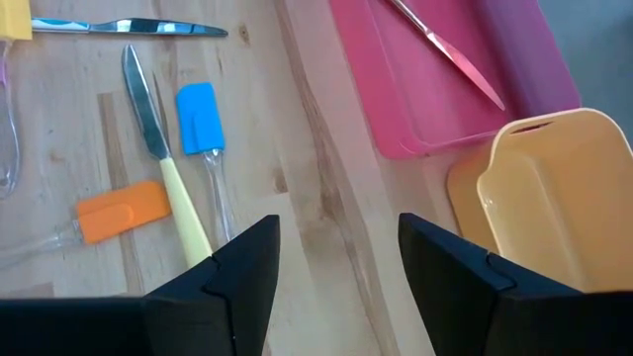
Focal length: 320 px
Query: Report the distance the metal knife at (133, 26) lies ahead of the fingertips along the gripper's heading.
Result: approx. 201 mm
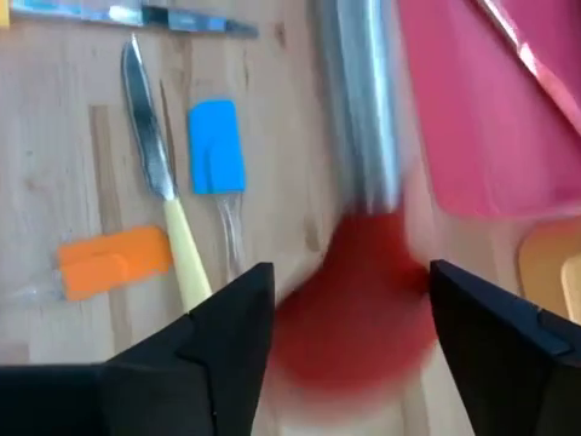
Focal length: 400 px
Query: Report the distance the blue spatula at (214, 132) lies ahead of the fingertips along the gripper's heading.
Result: approx. 157 mm
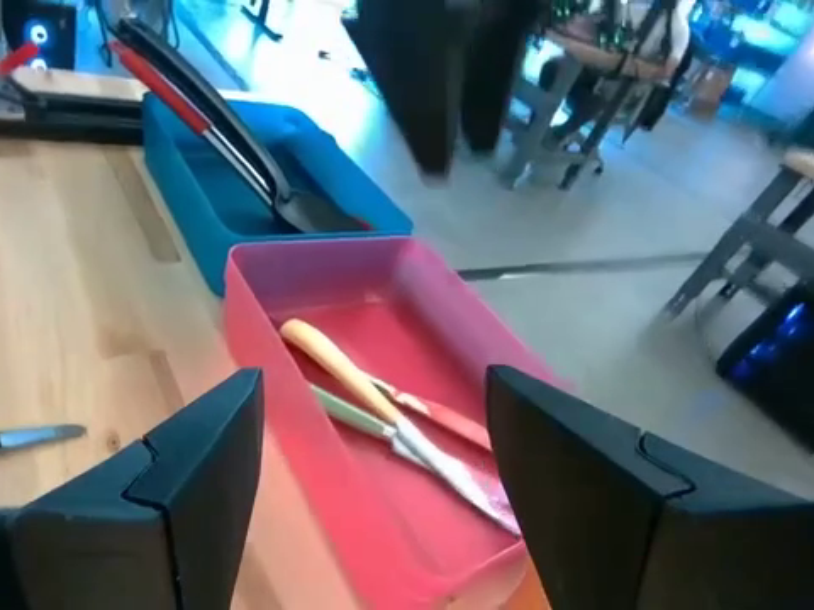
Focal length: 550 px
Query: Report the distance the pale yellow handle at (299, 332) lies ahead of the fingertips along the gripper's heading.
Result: approx. 282 mm
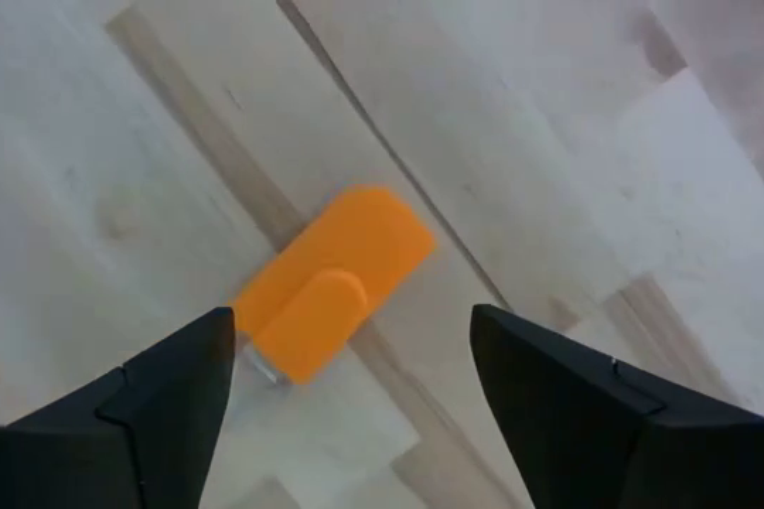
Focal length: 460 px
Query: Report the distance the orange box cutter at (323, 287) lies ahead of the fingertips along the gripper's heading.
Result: approx. 25 mm
